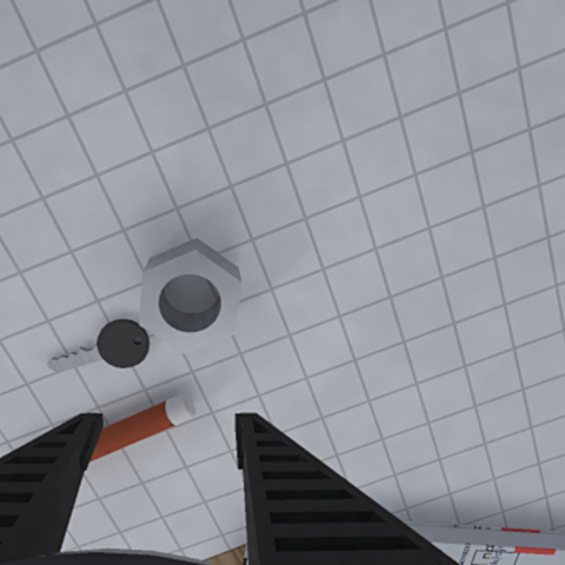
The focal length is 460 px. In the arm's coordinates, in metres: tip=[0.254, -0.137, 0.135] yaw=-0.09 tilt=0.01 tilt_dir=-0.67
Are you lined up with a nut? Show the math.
Nut: at (183, 323)
Going straight down, the gripper lands at: (184, 309)
Error right in the picture ≈ -0.001 m
Error up in the picture ≈ -0.001 m
Picture right, in the arm's axes = (cos(yaw), sin(yaw)) = (cos(-0.09), sin(-0.09)) = (0.996, -0.090)
Picture up, in the arm's axes = (-sin(yaw), cos(yaw)) = (0.090, 0.996)
Move = error right * picture right + error up * picture up = -0.001 * (0.996, -0.090) + (-0.001) * (0.090, 0.996) = (-0.001, -0.001) m
Target = tip + move = (0.254, -0.137) + (-0.001, -0.001) = (0.253, -0.138) m
Distance to move = sqrt((-0.001)^2 + (-0.001)^2) = 0.001 m
Lined up (within 0.02 m)? 0.001 < 0.02, so yes
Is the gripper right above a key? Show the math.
Key: at (110, 347)
Going straight down, the gripper lands at: (184, 309)
Error right in the picture ≈ -0.034 m
Error up in the picture ≈ -0.017 m
Picture right, in the arm's axes = (cos(yaw), sin(yaw)) = (cos(-0.09), sin(-0.09)) = (0.996, -0.090)
Picture up, in the arm's axes = (-sin(yaw), cos(yaw)) = (0.090, 0.996)
Move = error right * picture right + error up * picture up = -0.034 * (0.996, -0.090) + (-0.017) * (0.090, 0.996) = (-0.035, -0.014) m
Target = tip + move = (0.254, -0.137) + (-0.035, -0.014) = (0.219, -0.151) m
Distance to move = sqrt((-0.035)^2 + (-0.014)^2) = 0.038 m
Lined up (within 0.02 m)? 0.038 >= 0.02, so no
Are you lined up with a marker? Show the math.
Marker: at (144, 425)
Going straight down, the gripper lands at: (184, 309)
Error right in the picture ≈ -0.018 m
Error up in the picture ≈ -0.052 m
Picture right, in the arm's axes = (cos(yaw), sin(yaw)) = (cos(-0.09), sin(-0.09)) = (0.996, -0.090)
Picture up, in the arm's axes = (-sin(yaw), cos(yaw)) = (0.090, 0.996)
Move = error right * picture right + error up * picture up = -0.018 * (0.996, -0.090) + (-0.052) * (0.090, 0.996) = (-0.023, -0.050) m
Target = tip + move = (0.254, -0.137) + (-0.023, -0.050) = (0.231, -0.187) m
Distance to move = sqrt((-0.023)^2 + (-0.050)^2) = 0.055 m
Lined up (within 0.02 m)? 0.055 >= 0.02, so no
